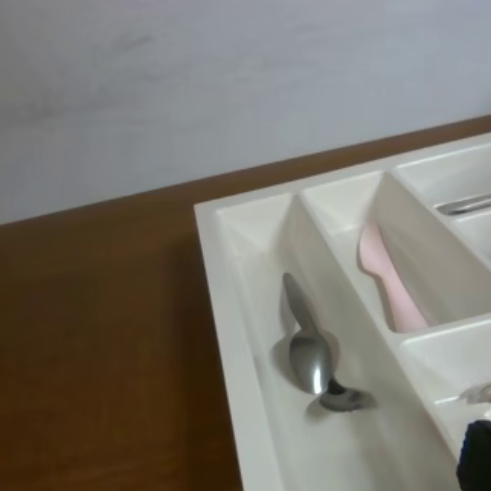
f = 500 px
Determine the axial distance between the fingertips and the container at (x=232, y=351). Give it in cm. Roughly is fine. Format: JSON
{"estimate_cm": 17}

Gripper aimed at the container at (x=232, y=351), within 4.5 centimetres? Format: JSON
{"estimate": false}

